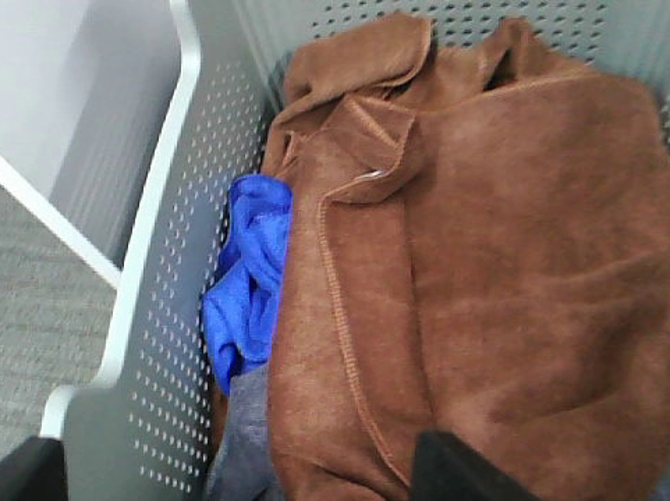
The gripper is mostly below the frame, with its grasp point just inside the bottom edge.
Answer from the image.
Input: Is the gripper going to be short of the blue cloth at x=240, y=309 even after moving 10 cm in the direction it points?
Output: Yes
